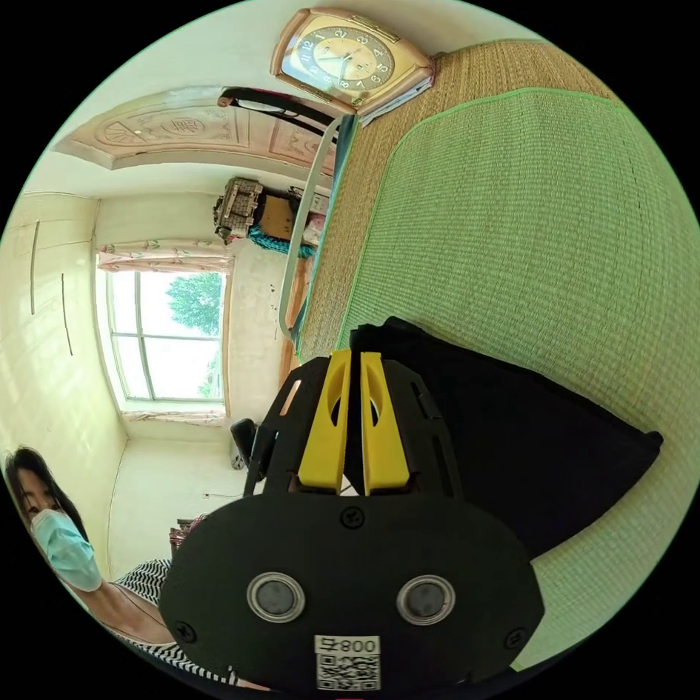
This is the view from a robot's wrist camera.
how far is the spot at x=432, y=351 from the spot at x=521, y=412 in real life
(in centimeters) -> 12.3 centimetres
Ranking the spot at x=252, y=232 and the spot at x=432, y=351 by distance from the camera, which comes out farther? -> the spot at x=252, y=232
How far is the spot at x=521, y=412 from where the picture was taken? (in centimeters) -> 14.5 centimetres
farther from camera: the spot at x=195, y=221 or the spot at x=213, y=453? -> the spot at x=213, y=453
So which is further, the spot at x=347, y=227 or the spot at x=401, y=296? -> the spot at x=347, y=227
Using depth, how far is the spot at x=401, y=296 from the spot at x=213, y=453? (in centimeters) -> 439.7 centimetres
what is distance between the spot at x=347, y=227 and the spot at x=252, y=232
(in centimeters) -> 173.0 centimetres
